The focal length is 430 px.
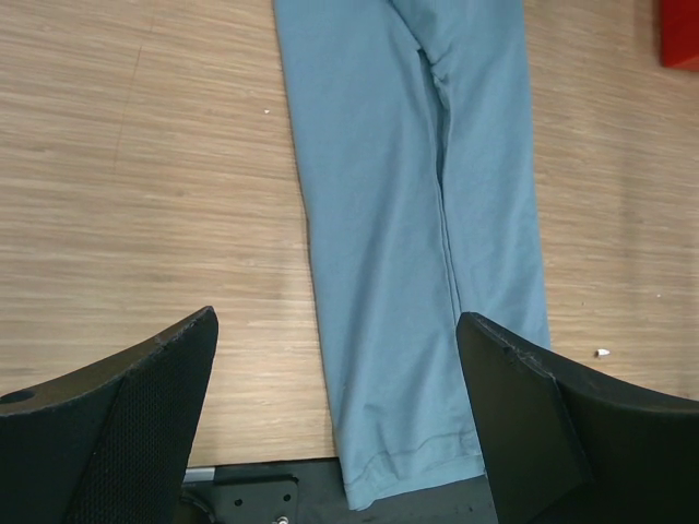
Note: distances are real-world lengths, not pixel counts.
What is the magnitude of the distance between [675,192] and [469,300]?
0.31m

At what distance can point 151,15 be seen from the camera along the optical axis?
1.092 ft

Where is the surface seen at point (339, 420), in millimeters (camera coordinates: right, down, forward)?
(-10, 140, 382)

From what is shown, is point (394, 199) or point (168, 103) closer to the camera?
point (168, 103)

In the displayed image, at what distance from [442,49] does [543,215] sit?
0.20 m

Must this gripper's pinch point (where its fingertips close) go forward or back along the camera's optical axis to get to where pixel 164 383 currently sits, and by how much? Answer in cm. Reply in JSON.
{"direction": "back", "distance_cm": 4.7}

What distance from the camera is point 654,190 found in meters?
0.49

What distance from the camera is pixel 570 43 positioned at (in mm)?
456

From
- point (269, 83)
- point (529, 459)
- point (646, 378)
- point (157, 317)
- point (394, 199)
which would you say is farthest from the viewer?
point (646, 378)

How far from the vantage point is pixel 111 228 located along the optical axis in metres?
0.33

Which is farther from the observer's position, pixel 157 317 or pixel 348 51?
pixel 348 51

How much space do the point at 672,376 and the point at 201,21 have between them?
2.056ft

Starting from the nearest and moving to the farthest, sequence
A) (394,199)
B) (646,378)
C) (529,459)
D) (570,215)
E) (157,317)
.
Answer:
(529,459), (157,317), (394,199), (570,215), (646,378)

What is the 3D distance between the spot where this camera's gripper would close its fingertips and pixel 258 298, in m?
0.22

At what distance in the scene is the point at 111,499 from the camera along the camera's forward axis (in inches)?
3.14

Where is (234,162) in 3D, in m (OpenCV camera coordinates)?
(-0.096, -0.084, 0.353)

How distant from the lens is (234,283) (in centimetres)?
35.4

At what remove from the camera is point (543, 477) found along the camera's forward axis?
8.7cm

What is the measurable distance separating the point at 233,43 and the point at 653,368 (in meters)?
0.57

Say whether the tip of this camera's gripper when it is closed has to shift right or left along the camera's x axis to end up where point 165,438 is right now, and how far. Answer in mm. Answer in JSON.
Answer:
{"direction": "left", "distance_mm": 42}

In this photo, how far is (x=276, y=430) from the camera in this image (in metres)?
0.37

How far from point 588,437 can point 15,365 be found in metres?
0.37

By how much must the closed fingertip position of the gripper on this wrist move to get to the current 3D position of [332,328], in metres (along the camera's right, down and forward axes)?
(-0.013, 0.038, 0.230)

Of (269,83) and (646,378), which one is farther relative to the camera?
(646,378)

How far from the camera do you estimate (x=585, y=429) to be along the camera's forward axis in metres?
0.07

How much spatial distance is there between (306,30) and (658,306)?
49.1cm

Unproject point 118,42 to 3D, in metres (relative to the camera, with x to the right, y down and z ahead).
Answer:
(-0.179, -0.171, 0.326)
